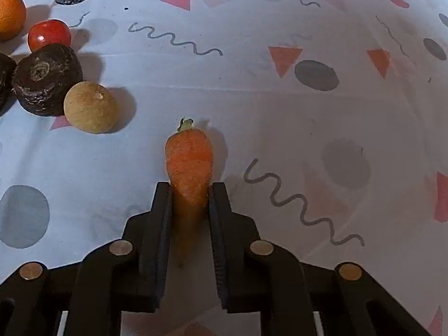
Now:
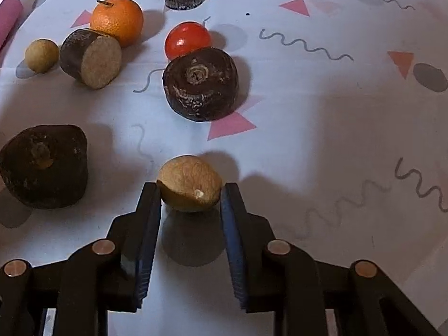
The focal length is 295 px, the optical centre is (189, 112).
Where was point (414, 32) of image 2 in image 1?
[311, 28]
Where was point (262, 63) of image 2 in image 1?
[119, 56]
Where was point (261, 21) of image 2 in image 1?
[136, 15]
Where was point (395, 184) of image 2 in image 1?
[242, 188]
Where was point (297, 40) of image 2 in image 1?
[166, 34]
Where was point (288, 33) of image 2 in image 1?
[159, 27]
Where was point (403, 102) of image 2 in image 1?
[273, 100]
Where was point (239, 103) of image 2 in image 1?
hidden
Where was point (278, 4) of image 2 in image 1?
out of view
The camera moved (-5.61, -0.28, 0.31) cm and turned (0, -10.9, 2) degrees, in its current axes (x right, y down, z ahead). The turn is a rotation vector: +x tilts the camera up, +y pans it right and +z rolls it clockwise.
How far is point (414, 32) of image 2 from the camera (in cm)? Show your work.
In image 1: (311, 28)
Lens distortion: too large to triangulate
Depth by eye ≈ 18.3 cm
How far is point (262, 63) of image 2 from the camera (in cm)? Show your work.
In image 1: (119, 56)
Lens distortion: small
With the camera's turn undone = (119, 56) rotated by (0, 10.9, -2) degrees = (175, 59)
Disparity in x = 175 − 262 = -87 px
Pixels from centre = 175 − 189 = -14 px
Depth = (focal length × move right − pixels from centre × move ahead) / disparity = (295 × (-5.61) − (-14) × 0.31) / (-87) = (-1654.95 − (-4.34)) / (-87) = -1650.61 / (-87) = 19.0 cm
